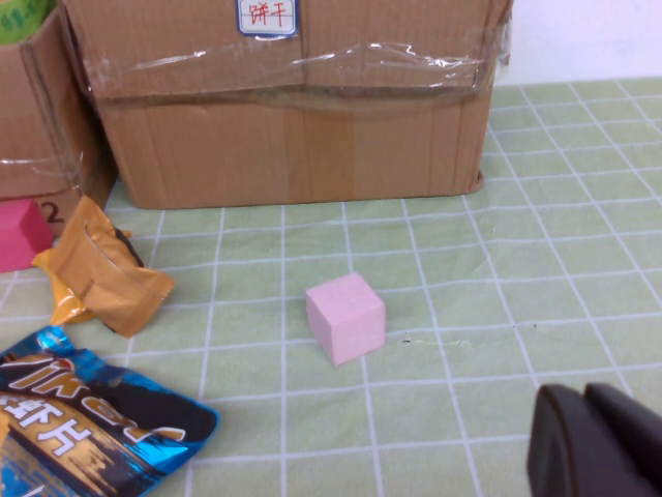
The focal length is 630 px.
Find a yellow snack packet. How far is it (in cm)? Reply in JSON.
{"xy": [95, 259], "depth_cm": 38.5}
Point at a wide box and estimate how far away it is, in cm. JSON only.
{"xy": [366, 106], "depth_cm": 45.6}
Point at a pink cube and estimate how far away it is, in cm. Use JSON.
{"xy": [345, 310], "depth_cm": 37.0}
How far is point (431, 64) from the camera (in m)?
0.43
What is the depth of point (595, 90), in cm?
66.9
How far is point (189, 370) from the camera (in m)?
0.38
